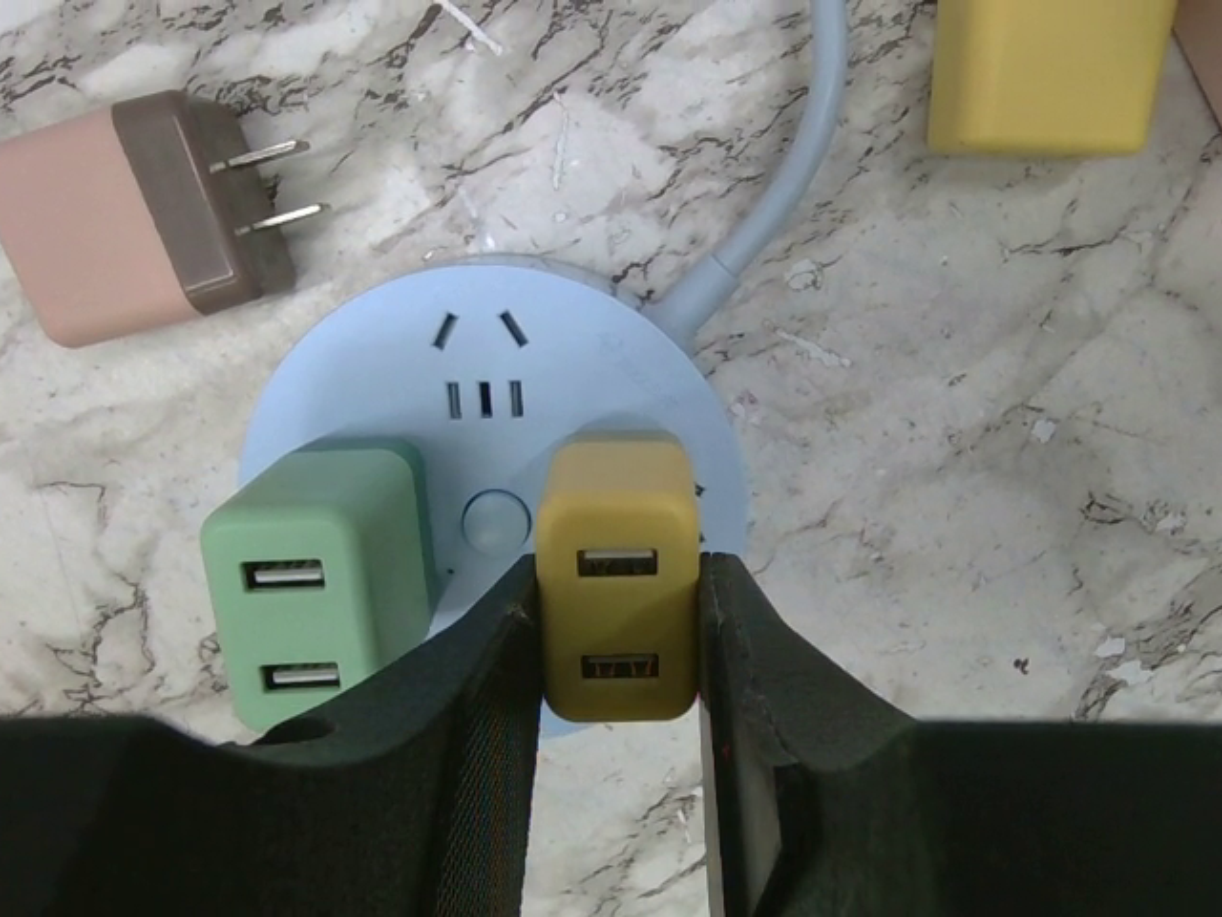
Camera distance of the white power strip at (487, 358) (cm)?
16.5 centimetres
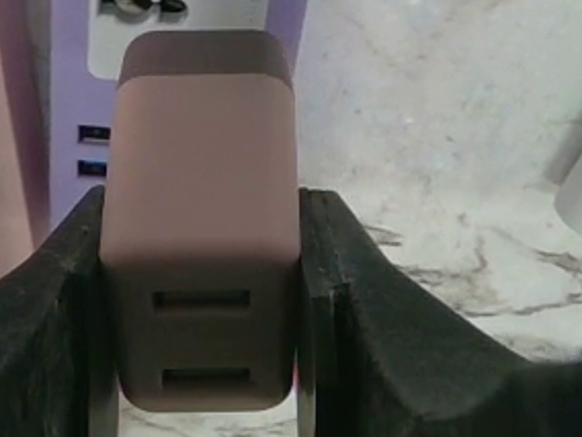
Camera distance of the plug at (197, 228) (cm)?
11.4 centimetres
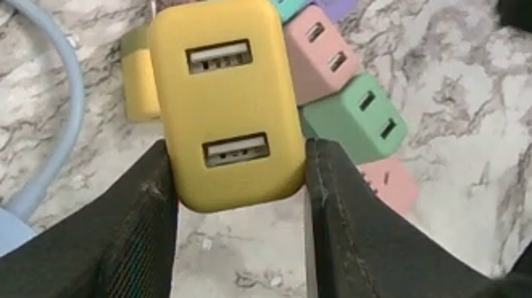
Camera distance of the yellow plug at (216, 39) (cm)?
13.0 centimetres
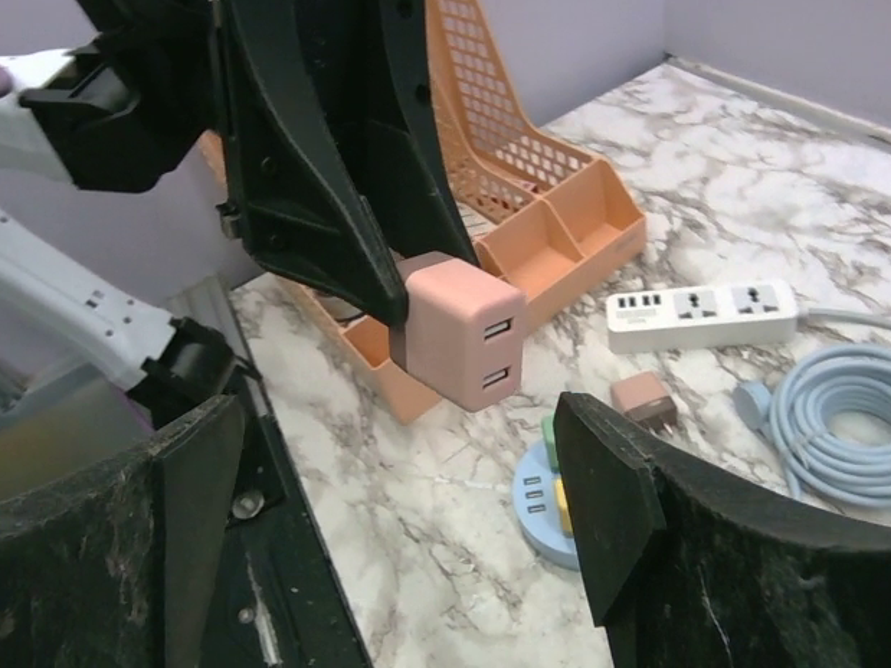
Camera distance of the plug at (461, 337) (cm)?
18.9 centimetres
